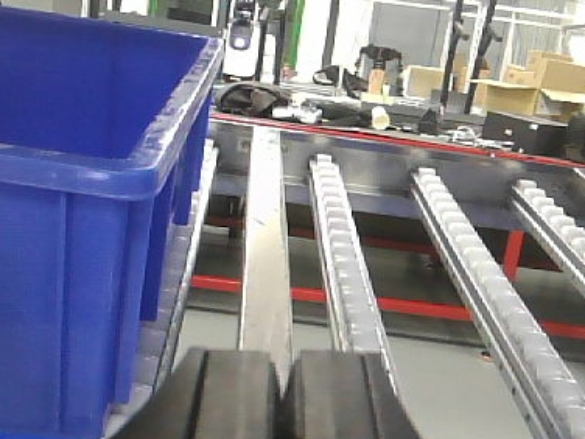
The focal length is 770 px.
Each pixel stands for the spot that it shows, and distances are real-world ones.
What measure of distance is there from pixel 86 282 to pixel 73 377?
6.2 cm

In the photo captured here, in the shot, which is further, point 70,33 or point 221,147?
point 221,147

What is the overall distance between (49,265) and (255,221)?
0.417 metres

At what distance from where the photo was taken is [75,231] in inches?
14.68

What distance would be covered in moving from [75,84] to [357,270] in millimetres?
349

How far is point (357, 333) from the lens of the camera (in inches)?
27.41

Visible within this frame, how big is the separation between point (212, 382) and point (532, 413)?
1.871 feet

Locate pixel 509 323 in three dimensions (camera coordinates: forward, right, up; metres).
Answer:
(0.727, 0.203, -0.097)

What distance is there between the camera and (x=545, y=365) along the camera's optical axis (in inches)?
25.24

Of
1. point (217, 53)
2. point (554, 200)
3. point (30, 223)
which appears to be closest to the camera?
point (30, 223)

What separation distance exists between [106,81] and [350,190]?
490mm

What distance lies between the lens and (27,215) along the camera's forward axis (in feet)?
1.206

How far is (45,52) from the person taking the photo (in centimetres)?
78.5

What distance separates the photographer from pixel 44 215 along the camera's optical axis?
368 millimetres

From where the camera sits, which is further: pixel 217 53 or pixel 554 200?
pixel 554 200

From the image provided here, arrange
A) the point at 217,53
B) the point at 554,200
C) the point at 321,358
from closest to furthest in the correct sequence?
the point at 321,358 → the point at 217,53 → the point at 554,200

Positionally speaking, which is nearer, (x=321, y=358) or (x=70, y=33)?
(x=321, y=358)

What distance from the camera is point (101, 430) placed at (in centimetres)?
43.2

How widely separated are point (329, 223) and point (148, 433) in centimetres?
84.1

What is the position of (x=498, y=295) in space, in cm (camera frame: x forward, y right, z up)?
(78.7, 20.9, -7.7)

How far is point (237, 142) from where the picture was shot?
3.841 feet

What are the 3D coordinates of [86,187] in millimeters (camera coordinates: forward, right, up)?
(351, -95, 15)

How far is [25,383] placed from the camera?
413mm
